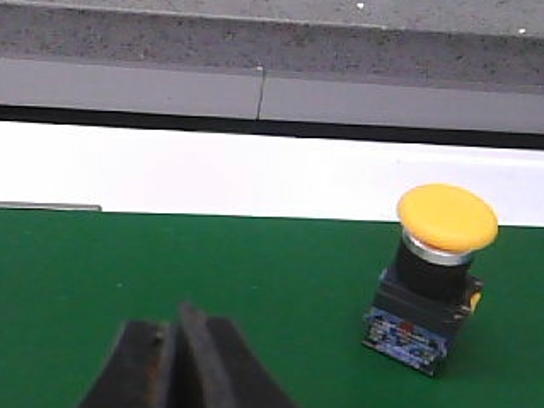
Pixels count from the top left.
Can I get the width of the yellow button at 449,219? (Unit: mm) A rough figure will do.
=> 37 millimetres
